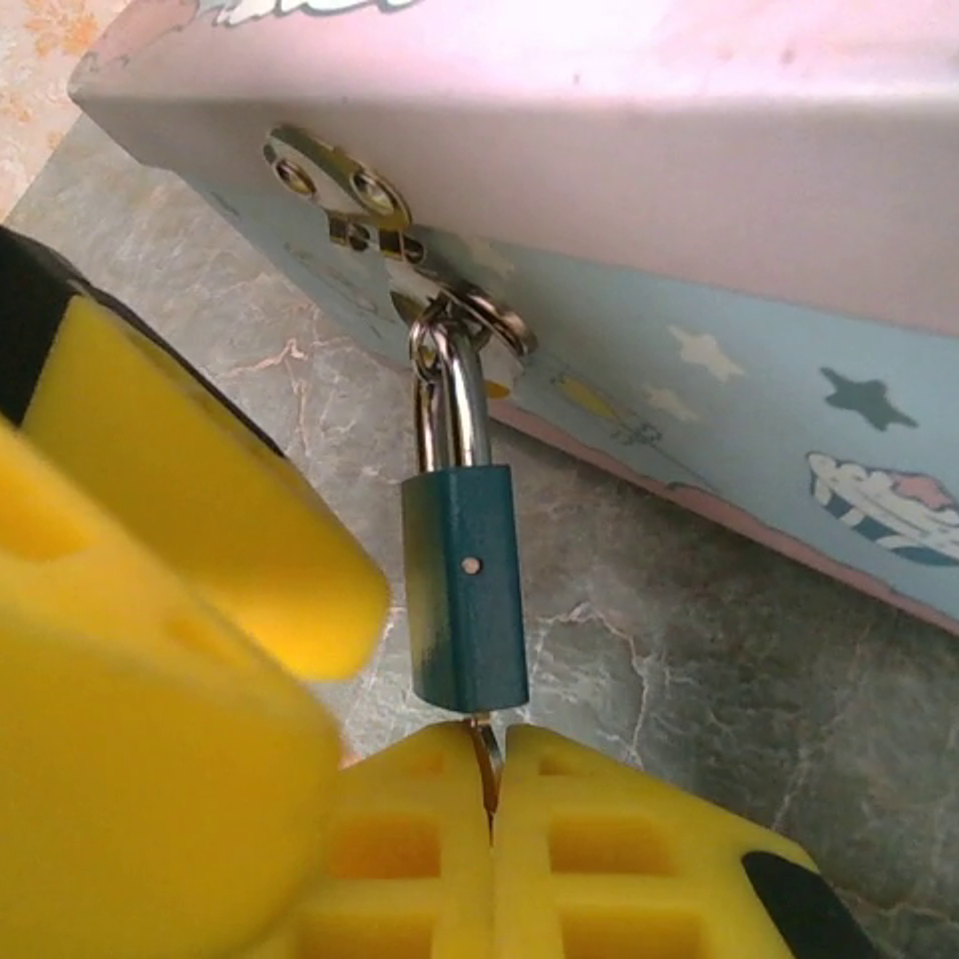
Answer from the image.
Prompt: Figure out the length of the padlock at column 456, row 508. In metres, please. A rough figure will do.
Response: About 0.05 metres.

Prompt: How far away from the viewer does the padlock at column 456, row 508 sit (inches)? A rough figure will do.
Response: Roughly 3 inches from the viewpoint.

